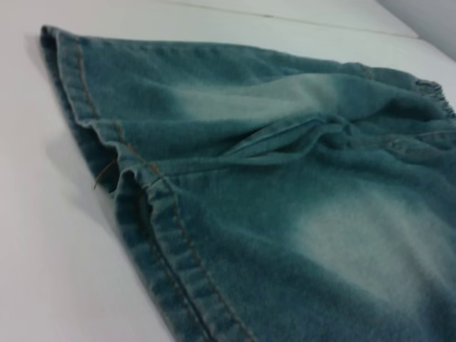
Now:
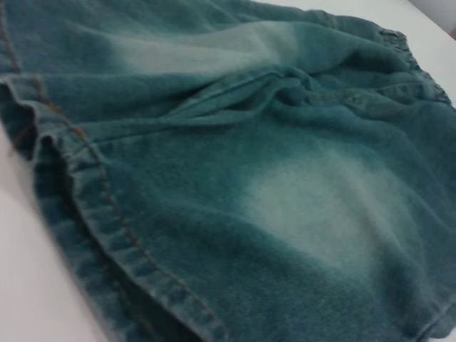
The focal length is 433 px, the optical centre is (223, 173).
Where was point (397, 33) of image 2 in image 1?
[433, 83]
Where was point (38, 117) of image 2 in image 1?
[119, 155]
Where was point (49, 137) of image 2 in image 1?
[130, 171]
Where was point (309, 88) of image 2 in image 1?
[350, 134]
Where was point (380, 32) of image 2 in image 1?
[416, 82]
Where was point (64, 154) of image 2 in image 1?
[143, 185]
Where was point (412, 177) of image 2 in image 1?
[454, 218]
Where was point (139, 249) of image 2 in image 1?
[202, 270]
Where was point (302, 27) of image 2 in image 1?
[341, 78]
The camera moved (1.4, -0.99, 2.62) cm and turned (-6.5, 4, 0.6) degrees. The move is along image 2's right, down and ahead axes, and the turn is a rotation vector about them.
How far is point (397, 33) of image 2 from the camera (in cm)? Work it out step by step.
In image 1: (433, 83)
Lens distortion: small
With the camera's turn undone = (433, 83) rotated by (6.5, -4, -0.6) degrees = (401, 32)
Shift in x = 401 − 397 = 4 px, too small to triangulate
Depth by eye ≈ 54.3 cm
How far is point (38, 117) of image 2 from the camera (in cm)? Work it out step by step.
In image 1: (119, 155)
Lens distortion: small
With the camera's turn undone = (119, 155) rotated by (6.5, -4, -0.6) degrees = (85, 106)
Shift in x = 85 − 38 = 47 px
Pixels from centre = 85 − 223 = -138 px
Depth = (focal length × move right − pixels from centre × move ahead) ÷ shift = (433 × 1.4 − (-138) × 2.62) ÷ 47 = (606.2 − (-361.56)) ÷ 47 = 967.76 ÷ 47 = 20.6 cm
